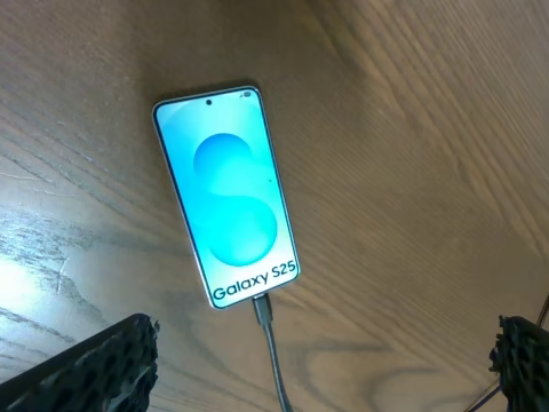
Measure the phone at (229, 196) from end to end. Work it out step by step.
Physical span ≈ 14.4 cm
Edge pixels: (203, 94), (254, 295)
Apparent span = √((254 - 203)² + (295 - 94)²) = 207 px
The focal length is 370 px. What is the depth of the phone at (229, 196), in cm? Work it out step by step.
Distance from the camera = focal length × physical span / apparent span = 370 × 14.4 / 207 = 25.7 cm
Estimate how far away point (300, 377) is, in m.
0.318
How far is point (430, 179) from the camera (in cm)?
35.2
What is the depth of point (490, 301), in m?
0.433
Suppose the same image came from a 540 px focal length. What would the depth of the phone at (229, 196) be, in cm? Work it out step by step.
Distance from the camera = focal length × physical span / apparent span = 540 × 14.4 / 207 = 37.6 cm
